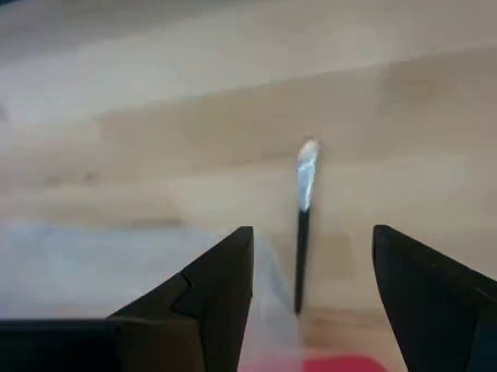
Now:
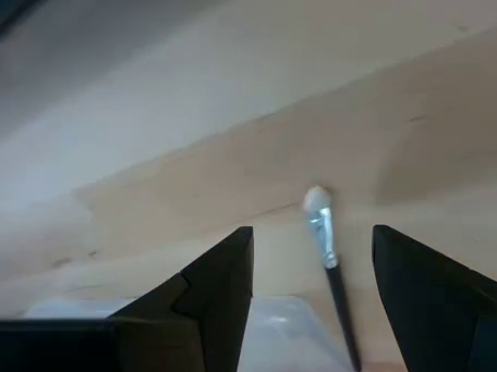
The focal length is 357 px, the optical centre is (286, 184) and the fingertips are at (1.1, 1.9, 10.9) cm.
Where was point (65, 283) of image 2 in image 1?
[57, 203]
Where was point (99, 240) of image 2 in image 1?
[103, 164]
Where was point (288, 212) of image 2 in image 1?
[282, 159]
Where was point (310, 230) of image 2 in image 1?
[296, 175]
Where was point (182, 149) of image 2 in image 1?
[197, 96]
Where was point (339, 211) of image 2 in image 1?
[323, 161]
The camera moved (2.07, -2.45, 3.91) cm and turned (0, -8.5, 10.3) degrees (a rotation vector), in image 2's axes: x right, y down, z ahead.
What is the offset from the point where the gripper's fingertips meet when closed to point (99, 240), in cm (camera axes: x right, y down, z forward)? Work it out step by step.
Match in image 1: (103, 164)
Lens distortion: small
With the camera's turn undone = (103, 164) rotated by (0, 8.5, -10.3) degrees = (165, 192)
Shift in x = 165 − 99 = 66 px
Pixels from centre = 165 − 286 = -121 px
Depth = (focal length × move right − pixels from centre × move ahead) / shift = (357 × 2.07 − (-121) × 3.91) / 66 = (738.99 − (-473.11)) / 66 = 1212.1 / 66 = 18.4 cm
Right of the camera = (x − centre x) × depth / focal length = (99 − 286) × 18.4 / 357 = -9.6 cm
Down from the camera = (y − centre y) × depth / focal length = (240 − 184) × 18.4 / 357 = 2.9 cm
From the fingertips = (right, down, depth) − fingertips = (-9.6, 2.9, 18.4) − (1.1, 1.9, 10.9) = (-10.7, 1.0, 7.5) cm
If I closed now, would that point be between the fingertips? no
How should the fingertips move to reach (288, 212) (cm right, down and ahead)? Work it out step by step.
Match in image 1: (282, 159)
Lens distortion: small
With the camera's turn undone = (282, 159) rotated by (0, 8.5, -10.3) degrees = (331, 155)
Shift in y = 155 − 212 = -57 px
Pixels from centre = 155 − 184 = -29 px
Depth = (focal length × move down − pixels from centre × move ahead) / shift = (357 × (-2.45) − (-29) × 3.91) / (-57) = (-874.65 − (-113.39)) / (-57) = -761.26 / (-57) = 13.4 cm
Right of the camera = (x − centre x) × depth / focal length = (288 − 286) × 13.4 / 357 = 0.1 cm
Down from the camera = (y − centre y) × depth / focal length = (212 − 184) × 13.4 / 357 = 1.1 cm
From the fingertips = (right, down, depth) − fingertips = (0.1, 1.1, 13.4) − (1.1, 1.9, 10.9) = (-1.0, -0.8, 2.5) cm
If I closed now, would that point be between the fingertips? no
